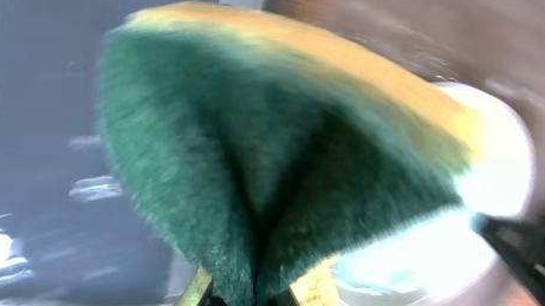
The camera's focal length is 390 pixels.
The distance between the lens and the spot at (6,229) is 20.6 cm.
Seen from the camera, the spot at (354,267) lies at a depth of 30.3 cm.
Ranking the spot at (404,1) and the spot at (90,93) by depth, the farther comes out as the spot at (404,1).
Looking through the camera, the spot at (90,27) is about 19.0 cm away.
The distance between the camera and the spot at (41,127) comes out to 19.6 cm.
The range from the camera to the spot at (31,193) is 20.5 cm.
